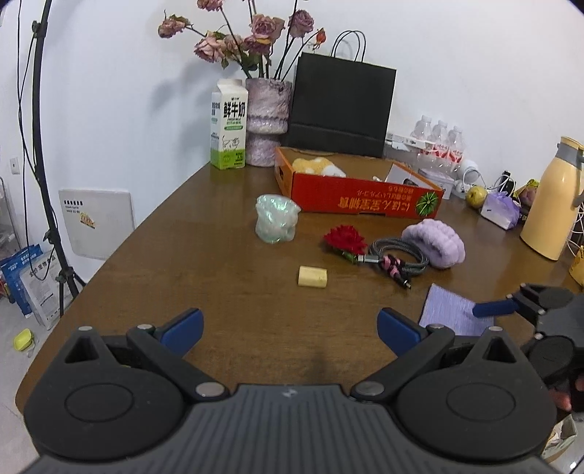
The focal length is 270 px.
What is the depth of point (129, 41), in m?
0.59
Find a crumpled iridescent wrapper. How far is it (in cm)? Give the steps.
Location: (275, 223)
Edge pixels: (269, 243), (280, 195)
Size in the image = √((280 - 269)² + (243 - 195)²) = 49 px
True size ≈ 6.7 cm
Depth = focal length × true size / size in the image = 270 × 6.7 / 49 = 36.9 cm
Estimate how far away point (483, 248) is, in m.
0.45
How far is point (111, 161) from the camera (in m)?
0.80
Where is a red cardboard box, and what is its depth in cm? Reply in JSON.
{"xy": [359, 198], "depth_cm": 47.1}
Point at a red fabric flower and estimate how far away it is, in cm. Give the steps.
Location: (345, 239)
Edge pixels: (327, 232), (367, 244)
Size in the image = √((367 - 327)² + (244 - 232)²) = 42 px
True size ≈ 5.4 cm
Depth = focal length × true size / size in the image = 270 × 5.4 / 42 = 34.7 cm
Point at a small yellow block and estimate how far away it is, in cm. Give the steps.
Location: (312, 277)
Edge pixels: (298, 275), (327, 278)
Size in the image = √((327 - 298)² + (278 - 275)²) = 29 px
True size ≈ 3.3 cm
Depth = focal length × true size / size in the image = 270 × 3.3 / 29 = 30.7 cm
